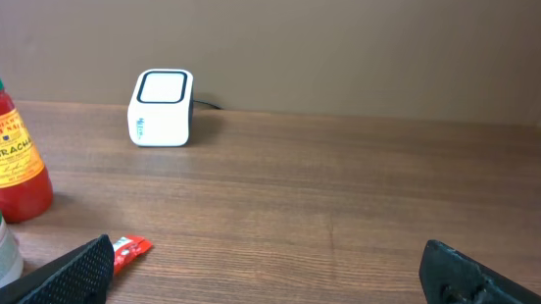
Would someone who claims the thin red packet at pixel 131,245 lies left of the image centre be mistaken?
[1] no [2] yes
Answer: [1] no
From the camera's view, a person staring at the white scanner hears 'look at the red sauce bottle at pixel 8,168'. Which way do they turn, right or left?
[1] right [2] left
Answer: [2] left
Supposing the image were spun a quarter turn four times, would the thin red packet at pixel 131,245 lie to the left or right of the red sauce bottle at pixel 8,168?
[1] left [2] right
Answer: [2] right
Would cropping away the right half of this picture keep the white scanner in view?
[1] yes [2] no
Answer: [1] yes
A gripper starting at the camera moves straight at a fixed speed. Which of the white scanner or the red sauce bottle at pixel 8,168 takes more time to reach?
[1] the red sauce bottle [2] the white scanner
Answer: [2] the white scanner
